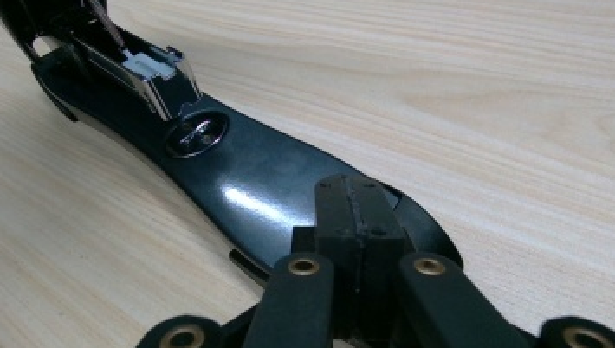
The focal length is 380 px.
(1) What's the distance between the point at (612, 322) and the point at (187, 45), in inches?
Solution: 9.3in
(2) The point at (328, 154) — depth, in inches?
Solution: 5.4in
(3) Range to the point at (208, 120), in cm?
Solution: 15.5cm
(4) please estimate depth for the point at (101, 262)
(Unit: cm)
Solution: 13.8cm
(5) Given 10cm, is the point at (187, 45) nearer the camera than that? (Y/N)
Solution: N
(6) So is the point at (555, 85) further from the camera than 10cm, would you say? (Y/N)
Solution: Y
